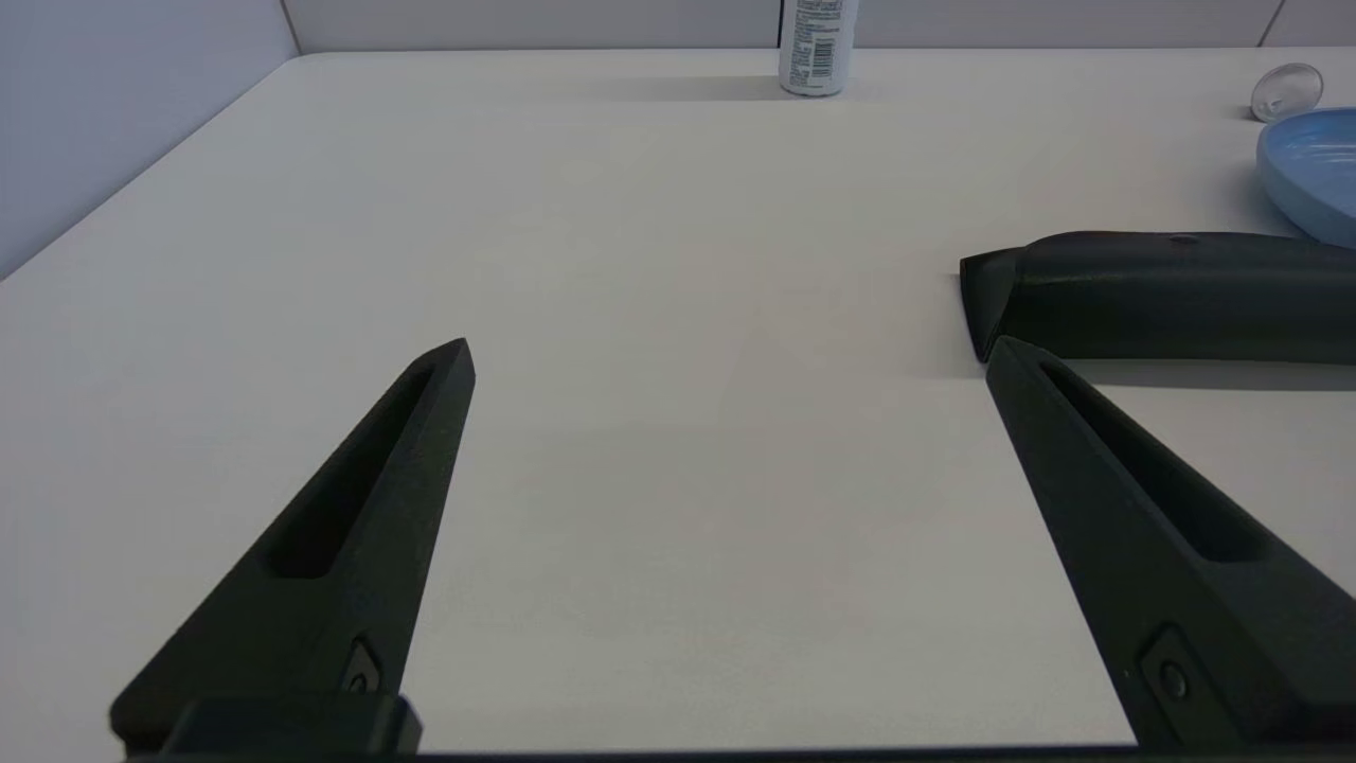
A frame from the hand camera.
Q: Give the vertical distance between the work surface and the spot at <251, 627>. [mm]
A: 114 mm
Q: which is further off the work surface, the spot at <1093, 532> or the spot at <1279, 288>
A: The spot at <1093, 532>
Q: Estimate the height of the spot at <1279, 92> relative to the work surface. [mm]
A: 17 mm
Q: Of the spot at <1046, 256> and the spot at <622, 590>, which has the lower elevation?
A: The spot at <622, 590>
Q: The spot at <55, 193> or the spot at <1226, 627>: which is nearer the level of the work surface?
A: The spot at <55, 193>
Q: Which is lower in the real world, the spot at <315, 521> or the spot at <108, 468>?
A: The spot at <108, 468>
